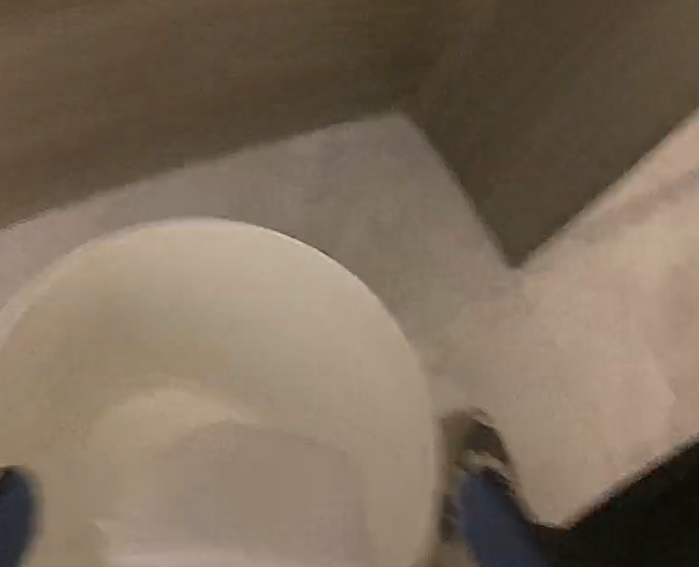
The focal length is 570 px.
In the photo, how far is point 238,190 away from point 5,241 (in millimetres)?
263

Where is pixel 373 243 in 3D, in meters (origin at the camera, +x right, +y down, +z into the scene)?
(0.028, -0.045, 0.653)

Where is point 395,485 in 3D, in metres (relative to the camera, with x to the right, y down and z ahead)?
(0.028, 0.111, 0.305)

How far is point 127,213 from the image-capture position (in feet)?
1.877

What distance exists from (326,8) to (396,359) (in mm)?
352

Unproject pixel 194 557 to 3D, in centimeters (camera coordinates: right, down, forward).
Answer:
(-12.2, 22.7, 42.1)

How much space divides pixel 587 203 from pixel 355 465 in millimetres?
386

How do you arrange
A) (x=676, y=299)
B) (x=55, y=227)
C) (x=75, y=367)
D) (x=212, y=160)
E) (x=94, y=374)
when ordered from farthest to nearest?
(x=676, y=299)
(x=212, y=160)
(x=55, y=227)
(x=94, y=374)
(x=75, y=367)

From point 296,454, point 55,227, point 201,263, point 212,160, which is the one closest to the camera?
point 201,263

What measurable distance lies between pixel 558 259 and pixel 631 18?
0.370 metres

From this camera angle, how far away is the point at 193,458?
464 mm

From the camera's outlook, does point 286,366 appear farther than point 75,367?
Yes

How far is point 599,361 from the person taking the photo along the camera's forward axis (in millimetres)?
699

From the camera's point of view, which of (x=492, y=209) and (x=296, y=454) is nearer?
(x=296, y=454)

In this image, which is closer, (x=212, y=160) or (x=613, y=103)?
(x=613, y=103)

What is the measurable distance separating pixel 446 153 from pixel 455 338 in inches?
9.82

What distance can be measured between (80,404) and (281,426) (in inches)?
6.91

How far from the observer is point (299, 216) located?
0.636 metres

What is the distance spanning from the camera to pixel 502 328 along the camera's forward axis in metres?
0.664

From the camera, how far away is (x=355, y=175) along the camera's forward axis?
68.7cm

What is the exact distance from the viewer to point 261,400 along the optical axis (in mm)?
482

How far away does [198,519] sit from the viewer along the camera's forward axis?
17.38 inches

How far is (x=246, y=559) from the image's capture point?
1.421 ft
